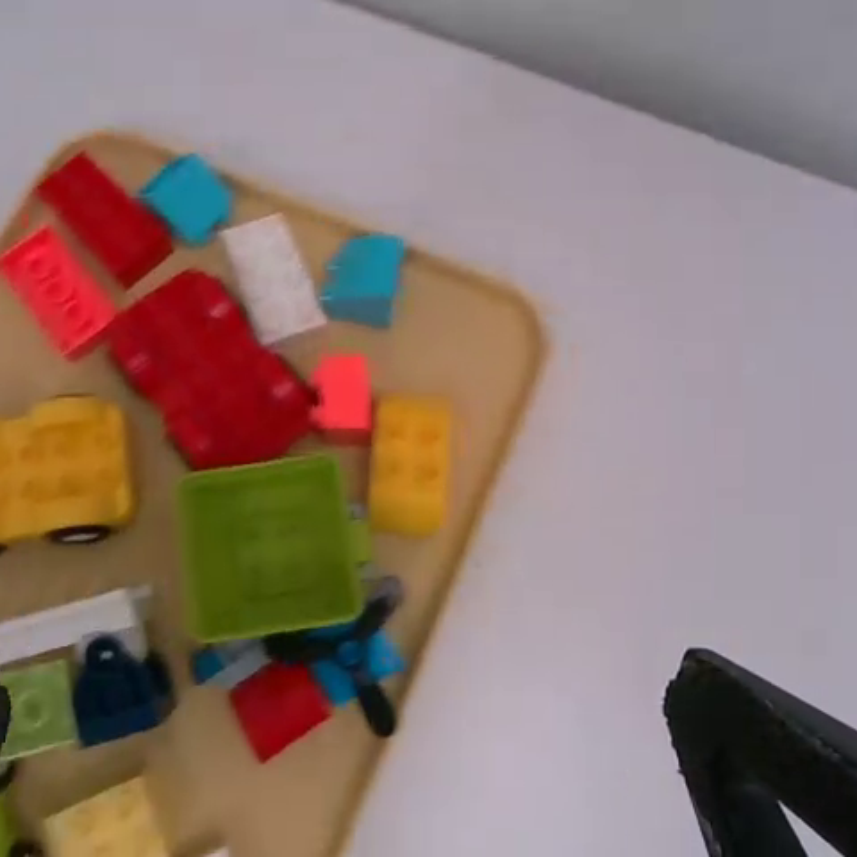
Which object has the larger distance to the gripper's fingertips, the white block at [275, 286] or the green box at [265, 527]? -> the white block
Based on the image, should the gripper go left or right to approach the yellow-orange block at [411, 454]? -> right
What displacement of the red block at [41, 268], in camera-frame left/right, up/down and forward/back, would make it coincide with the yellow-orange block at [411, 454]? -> 0.172 m to the right, then 0.088 m down, then 0.029 m back
